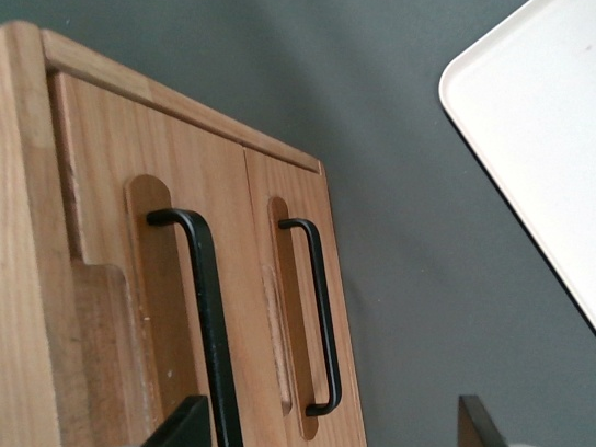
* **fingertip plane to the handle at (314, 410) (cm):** 19.0
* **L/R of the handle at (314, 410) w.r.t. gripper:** left
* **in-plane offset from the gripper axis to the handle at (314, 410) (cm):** left by 2.6; down by 10.1
